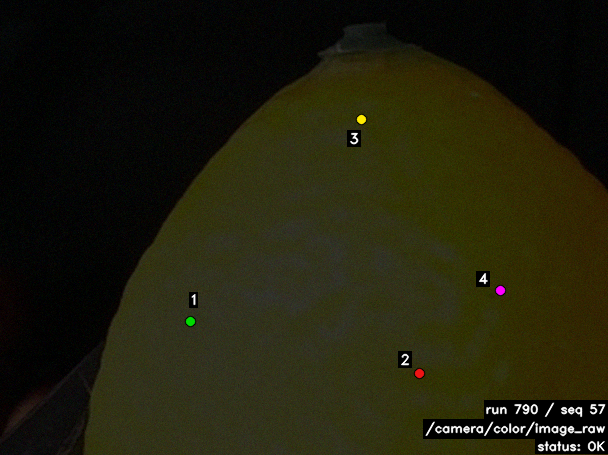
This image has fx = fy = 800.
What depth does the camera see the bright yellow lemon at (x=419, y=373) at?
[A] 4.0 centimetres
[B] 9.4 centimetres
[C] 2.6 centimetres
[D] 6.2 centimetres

D

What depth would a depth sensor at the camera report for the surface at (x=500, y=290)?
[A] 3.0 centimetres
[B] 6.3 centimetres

B

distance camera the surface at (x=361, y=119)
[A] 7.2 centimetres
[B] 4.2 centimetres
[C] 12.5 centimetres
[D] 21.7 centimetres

A

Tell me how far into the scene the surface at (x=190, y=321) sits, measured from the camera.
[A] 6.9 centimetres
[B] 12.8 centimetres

A

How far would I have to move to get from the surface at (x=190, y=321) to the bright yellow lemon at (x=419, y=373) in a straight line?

2.0 centimetres.

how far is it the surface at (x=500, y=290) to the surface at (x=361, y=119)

2.0 centimetres.

